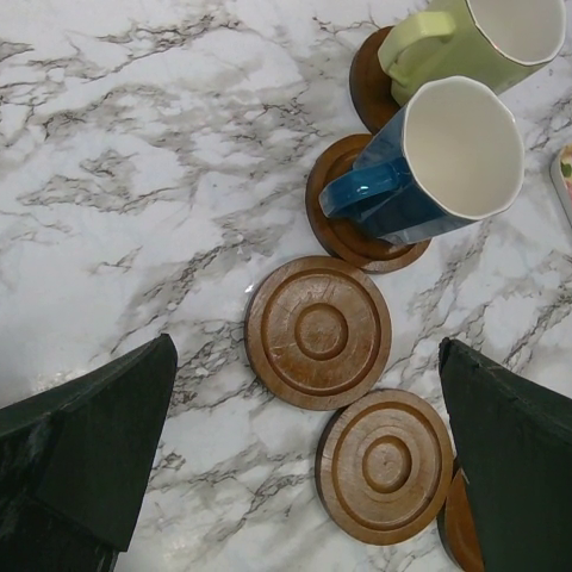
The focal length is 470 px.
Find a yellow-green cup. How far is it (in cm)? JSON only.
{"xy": [478, 36], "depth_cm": 27.6}
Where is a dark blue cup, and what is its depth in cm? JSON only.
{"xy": [442, 161], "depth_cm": 26.3}
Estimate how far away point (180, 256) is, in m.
0.31
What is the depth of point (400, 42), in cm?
28.0
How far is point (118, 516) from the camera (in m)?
0.11
